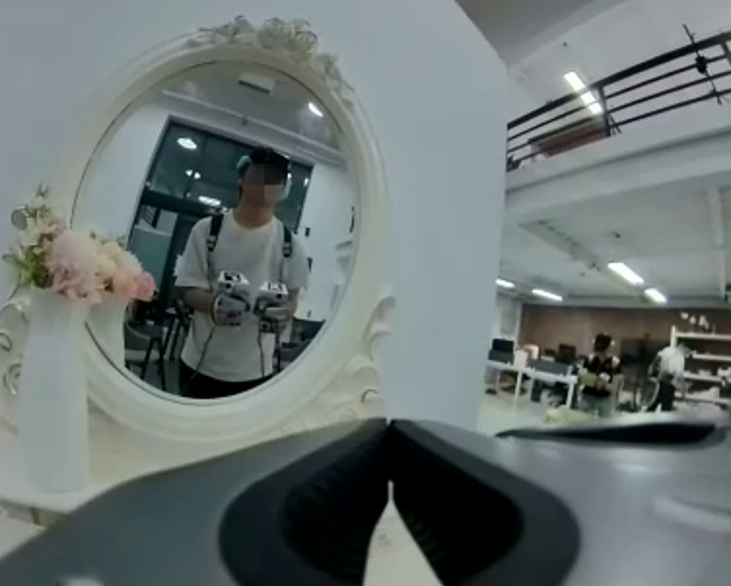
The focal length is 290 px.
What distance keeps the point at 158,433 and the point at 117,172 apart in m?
0.38

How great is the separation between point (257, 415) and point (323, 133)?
500 millimetres

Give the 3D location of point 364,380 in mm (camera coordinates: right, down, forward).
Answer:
(-2, 158, 519)

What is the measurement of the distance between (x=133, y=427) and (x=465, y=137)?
3.038 ft

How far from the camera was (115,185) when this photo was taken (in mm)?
338

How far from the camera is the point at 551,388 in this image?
16.262 ft

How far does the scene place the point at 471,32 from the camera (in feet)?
2.46

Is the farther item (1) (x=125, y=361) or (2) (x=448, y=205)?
(2) (x=448, y=205)

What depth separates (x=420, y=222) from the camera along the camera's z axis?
1.989 feet

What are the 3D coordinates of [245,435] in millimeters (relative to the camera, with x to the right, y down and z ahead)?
(-186, 221, 420)

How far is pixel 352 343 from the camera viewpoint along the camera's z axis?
1.647 ft

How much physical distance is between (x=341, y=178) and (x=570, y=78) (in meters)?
4.70

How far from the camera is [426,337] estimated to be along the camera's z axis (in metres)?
0.62

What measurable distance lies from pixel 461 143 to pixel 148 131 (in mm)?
687

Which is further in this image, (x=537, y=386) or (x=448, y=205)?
(x=537, y=386)

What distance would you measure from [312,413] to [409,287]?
301 mm

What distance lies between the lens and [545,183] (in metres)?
2.71

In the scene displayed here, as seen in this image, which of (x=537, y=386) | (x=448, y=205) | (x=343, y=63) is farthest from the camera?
(x=537, y=386)

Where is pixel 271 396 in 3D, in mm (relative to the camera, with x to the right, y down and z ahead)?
(-147, 162, 440)

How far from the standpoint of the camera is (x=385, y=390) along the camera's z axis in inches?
21.76

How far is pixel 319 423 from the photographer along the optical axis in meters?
0.48

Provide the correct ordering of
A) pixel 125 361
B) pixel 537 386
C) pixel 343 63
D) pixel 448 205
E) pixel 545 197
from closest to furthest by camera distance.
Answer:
pixel 125 361 < pixel 343 63 < pixel 448 205 < pixel 545 197 < pixel 537 386

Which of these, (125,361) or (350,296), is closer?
(125,361)
